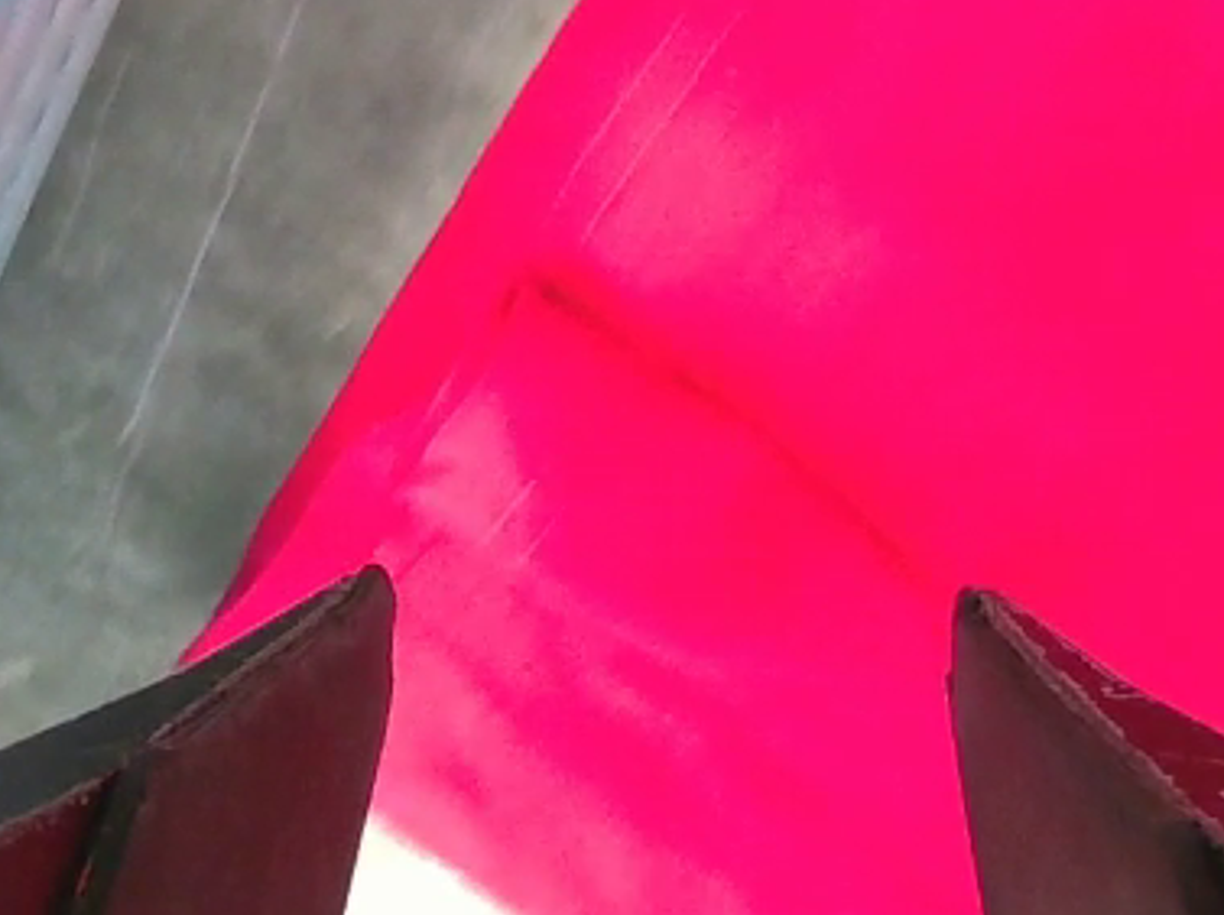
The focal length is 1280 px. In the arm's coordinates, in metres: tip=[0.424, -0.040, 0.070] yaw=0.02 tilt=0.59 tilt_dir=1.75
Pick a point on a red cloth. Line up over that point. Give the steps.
Red cloth: pixel (1137, 154)
Going straight down, the gripper lands at: (725, 467)
Gap right in the picture: about 0.059 m
Gap up in the picture: about 0.050 m
Picture right, in the arm's axes = (cos(yaw), sin(yaw)) = (cos(0.02), sin(0.02)) = (1.000, 0.020)
Picture up, in the arm's axes = (-sin(yaw), cos(yaw)) = (-0.020, 1.000)
Move = gap right * picture right + gap up * picture up = 0.059 * (1.000, 0.020) + 0.050 * (-0.020, 1.000) = (0.058, 0.051) m
New position = tip + move = (0.424, -0.040) + (0.058, 0.051) = (0.482, 0.011) m
Length of the move = sqrt(0.058^2 + 0.051^2) = 0.077 m
Lined up already (within 0.02 m)? 0.077 >= 0.02, so no
